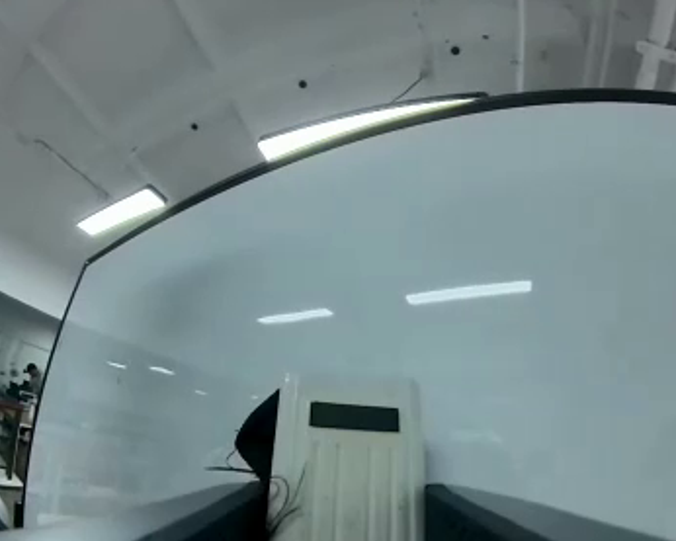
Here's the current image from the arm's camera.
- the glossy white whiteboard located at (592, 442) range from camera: 10 cm.
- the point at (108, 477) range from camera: 22 cm.
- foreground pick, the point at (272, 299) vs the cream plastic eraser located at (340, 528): The cream plastic eraser located at (340, 528).
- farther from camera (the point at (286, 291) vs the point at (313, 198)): The point at (313, 198).
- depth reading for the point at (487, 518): 5 cm.
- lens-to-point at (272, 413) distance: 10 cm.
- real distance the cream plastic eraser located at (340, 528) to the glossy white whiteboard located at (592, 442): 13 cm.
